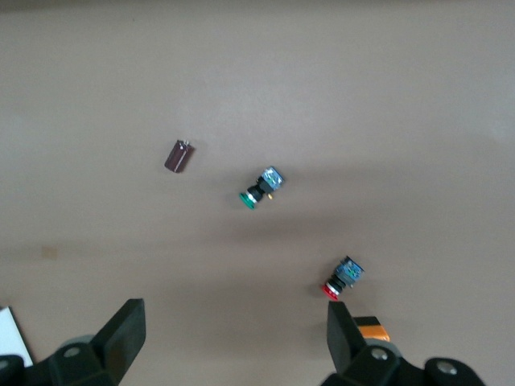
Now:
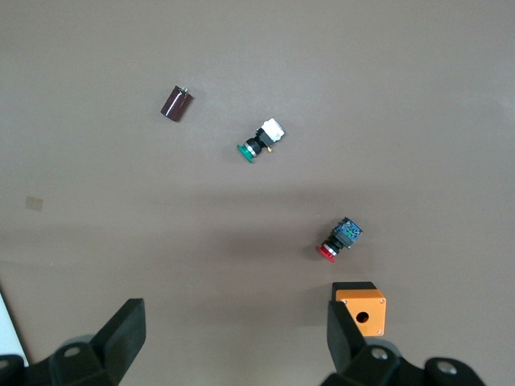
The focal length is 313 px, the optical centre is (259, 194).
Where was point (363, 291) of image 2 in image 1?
[367, 327]
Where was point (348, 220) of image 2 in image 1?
[350, 260]
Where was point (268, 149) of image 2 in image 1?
[268, 196]
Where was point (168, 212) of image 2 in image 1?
[176, 257]
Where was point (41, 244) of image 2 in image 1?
[57, 290]
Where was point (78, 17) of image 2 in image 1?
[83, 78]
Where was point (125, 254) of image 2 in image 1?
[136, 297]
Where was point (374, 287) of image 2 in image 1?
[378, 323]
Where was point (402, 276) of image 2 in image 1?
[405, 310]
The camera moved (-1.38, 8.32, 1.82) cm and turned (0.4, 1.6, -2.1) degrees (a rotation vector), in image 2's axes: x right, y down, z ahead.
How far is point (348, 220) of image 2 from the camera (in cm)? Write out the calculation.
In image 1: (350, 260)
Lens distortion: small
With the camera's turn undone = (350, 260) rotated by (-0.4, -1.6, 2.1) degrees = (338, 265)
Shift in y = 265 - 220 = 45 px
Pixels from centre = 265 - 194 = 71 px
Depth = (focal length * move down - pixels from centre * move ahead) / shift = (313 * 8.32 - 71 * 1.82) / 45 = (2604.16 - 129.22) / 45 = 2474.94 / 45 = 55.0 cm
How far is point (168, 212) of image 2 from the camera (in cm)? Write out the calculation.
In image 1: (176, 257)
Lens distortion: small
With the camera's turn undone = (176, 257) rotated by (-0.4, -1.6, 2.1) degrees = (164, 257)
Shift in y = 257 - 212 = 45 px
Pixels from centre = 257 - 194 = 63 px
Depth = (focal length * move down - pixels from centre * move ahead) / shift = (313 * 8.32 - 63 * 1.82) / 45 = (2604.16 - 114.66) / 45 = 2489.5 / 45 = 55.3 cm
